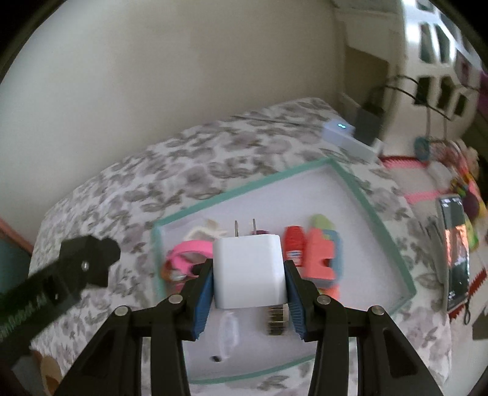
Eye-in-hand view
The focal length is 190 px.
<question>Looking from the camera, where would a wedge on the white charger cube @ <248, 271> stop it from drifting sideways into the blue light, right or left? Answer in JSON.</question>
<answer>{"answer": "right"}</answer>
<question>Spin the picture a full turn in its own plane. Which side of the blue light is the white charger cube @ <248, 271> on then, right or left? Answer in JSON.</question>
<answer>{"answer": "left"}</answer>
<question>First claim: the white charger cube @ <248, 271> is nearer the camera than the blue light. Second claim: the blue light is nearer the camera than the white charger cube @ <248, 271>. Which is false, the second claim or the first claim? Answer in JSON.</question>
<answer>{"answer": "the second claim"}</answer>
